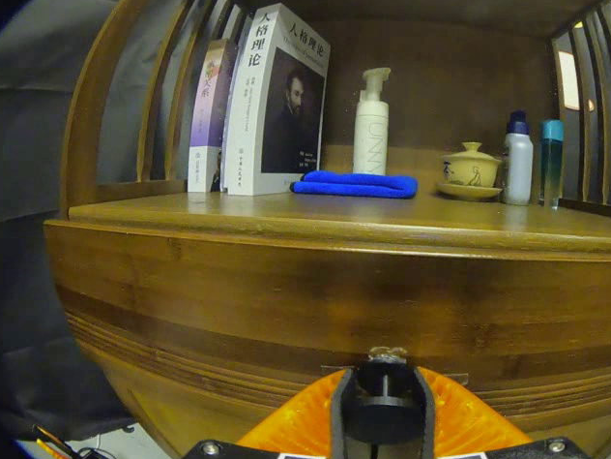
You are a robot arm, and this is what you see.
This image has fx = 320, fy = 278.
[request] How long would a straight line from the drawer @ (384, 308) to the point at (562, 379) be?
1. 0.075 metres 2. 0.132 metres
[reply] 2. 0.132 metres
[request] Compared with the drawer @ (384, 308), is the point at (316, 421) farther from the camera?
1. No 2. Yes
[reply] 1. No
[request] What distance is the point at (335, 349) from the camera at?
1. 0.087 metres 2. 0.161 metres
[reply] 2. 0.161 metres
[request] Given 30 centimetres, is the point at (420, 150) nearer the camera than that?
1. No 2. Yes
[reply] 1. No
